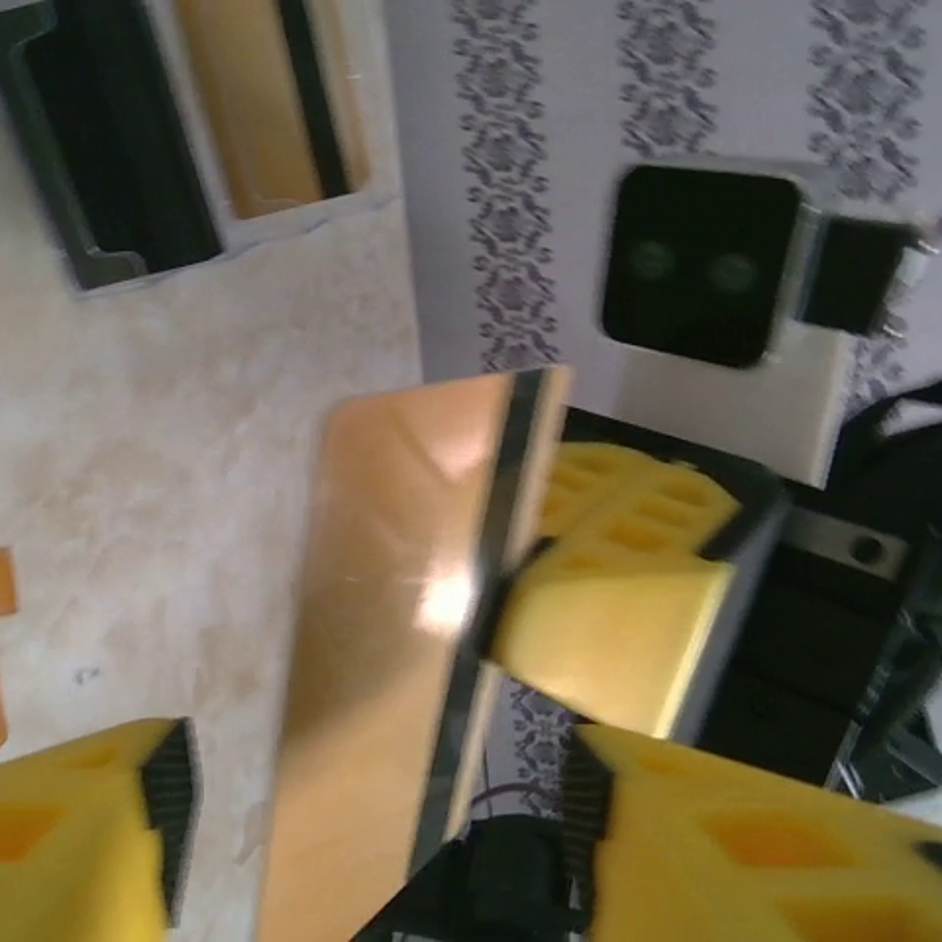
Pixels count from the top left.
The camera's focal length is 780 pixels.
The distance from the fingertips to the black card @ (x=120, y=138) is 0.242 m.
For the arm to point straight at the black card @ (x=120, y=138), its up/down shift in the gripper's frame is 0.061 m up.
